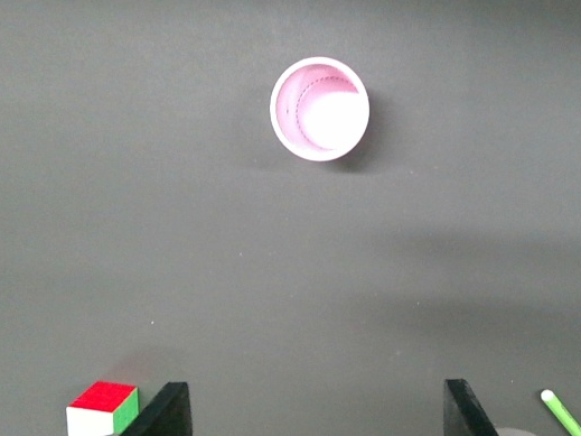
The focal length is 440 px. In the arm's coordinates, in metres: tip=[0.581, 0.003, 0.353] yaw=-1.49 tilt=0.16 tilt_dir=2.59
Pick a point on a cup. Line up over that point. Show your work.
Cup: pixel (318, 100)
Where the gripper would land: (366, 231)
Offset right in the image ≈ -0.051 m
Offset up in the image ≈ 0.149 m
Image right, in the arm's axes = (cos(yaw), sin(yaw)) = (cos(-1.49), sin(-1.49)) = (0.081, -0.997)
Image up, in the arm's axes = (-sin(yaw), cos(yaw)) = (0.997, 0.081)
Move = offset right × image right + offset up × image up = -0.051 × (0.081, -0.997) + 0.149 × (0.997, 0.081) = (0.144, 0.063) m
Target = tip + move = (0.581, 0.003) + (0.144, 0.063) = (0.725, 0.066) m
Distance to move = √(0.144² + 0.063²) = 0.157 m
Already lined up (within 0.02 m)? 0.157 ≥ 0.02, so no
